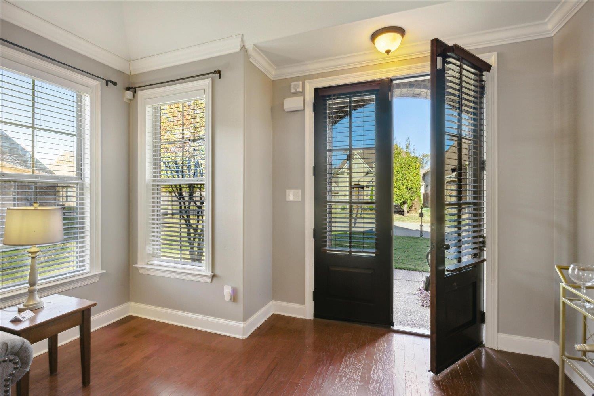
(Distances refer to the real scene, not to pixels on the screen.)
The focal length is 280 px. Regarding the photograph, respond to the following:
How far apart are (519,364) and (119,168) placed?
3.99m

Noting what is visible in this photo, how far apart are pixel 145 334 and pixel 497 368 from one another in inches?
118

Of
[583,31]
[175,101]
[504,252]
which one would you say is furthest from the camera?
[175,101]

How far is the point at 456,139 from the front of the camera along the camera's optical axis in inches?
86.3

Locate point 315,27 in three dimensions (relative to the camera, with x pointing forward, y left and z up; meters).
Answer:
(2.34, -0.15, 1.42)

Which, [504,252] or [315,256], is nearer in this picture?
[504,252]

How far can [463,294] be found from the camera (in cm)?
226

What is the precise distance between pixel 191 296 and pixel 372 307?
5.93ft

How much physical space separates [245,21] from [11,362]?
2.68m

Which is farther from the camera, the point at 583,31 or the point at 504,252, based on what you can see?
the point at 504,252

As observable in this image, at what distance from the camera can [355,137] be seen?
282cm

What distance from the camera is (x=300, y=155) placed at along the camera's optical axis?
300cm

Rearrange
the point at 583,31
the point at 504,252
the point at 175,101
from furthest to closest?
the point at 175,101 > the point at 504,252 > the point at 583,31

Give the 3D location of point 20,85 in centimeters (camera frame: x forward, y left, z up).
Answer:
(218, 215, 87)

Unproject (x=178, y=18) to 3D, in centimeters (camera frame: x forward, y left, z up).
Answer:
(252, 106, 162)

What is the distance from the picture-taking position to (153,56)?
2.87 metres

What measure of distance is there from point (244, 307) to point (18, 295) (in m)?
1.74

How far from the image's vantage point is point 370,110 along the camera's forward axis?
2785mm

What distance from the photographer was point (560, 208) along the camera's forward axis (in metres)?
2.17

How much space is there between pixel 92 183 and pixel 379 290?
117 inches

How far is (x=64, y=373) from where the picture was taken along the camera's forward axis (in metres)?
2.04

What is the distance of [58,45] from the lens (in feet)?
7.89

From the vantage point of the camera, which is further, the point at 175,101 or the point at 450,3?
the point at 175,101
